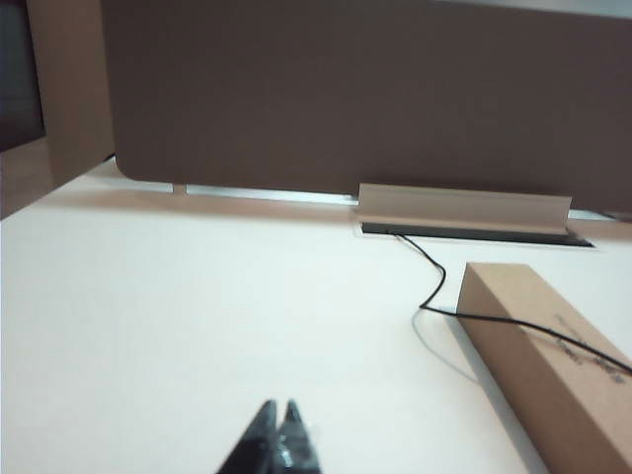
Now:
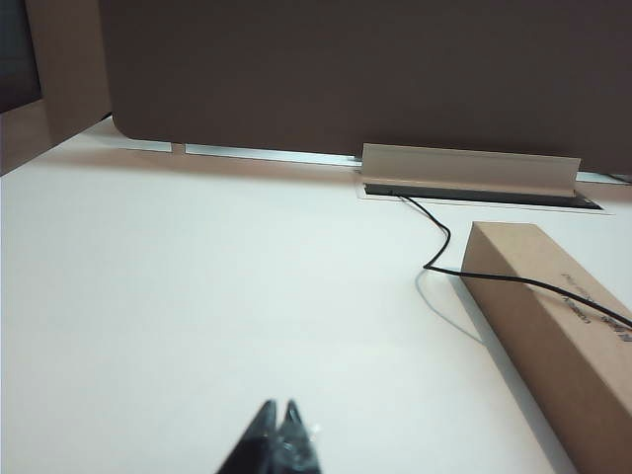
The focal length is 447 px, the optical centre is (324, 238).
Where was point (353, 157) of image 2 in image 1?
[349, 196]
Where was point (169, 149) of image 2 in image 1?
[170, 190]
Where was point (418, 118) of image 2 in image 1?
[412, 159]
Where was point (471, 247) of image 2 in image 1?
[465, 287]
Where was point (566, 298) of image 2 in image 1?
[558, 340]
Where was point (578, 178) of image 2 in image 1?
[570, 215]
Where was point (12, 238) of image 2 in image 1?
[14, 280]
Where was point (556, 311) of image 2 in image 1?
[549, 353]
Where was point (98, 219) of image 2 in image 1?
[99, 260]
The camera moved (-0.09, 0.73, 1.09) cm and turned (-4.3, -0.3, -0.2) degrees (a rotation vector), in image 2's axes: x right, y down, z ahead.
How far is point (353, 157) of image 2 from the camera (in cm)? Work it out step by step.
In image 1: (349, 196)
Lens distortion: small
Corrected for the turn = (349, 196) rotated by (4.3, 0.3, 0.2) degrees = (352, 162)
Shift in y = 162 − 157 = 5 px, too small to triangulate
Depth ≈ 84.1 cm
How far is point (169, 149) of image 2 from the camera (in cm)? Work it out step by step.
In image 1: (170, 190)
Lens distortion: small
Corrected for the turn = (170, 190) rotated by (4.3, 0.3, 0.2) degrees = (171, 155)
Shift in y = 155 − 149 = 6 px, too small to triangulate
Depth ≈ 82.2 cm
